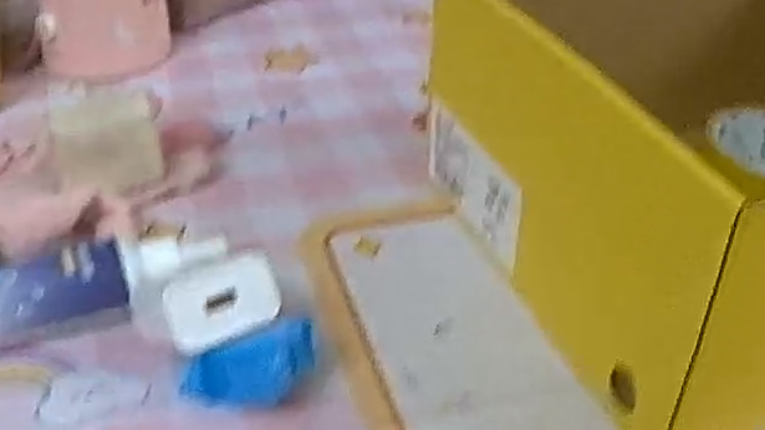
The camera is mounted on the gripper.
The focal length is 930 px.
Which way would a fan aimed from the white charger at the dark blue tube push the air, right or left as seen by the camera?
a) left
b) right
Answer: a
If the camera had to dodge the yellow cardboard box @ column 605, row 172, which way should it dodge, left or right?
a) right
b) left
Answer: b
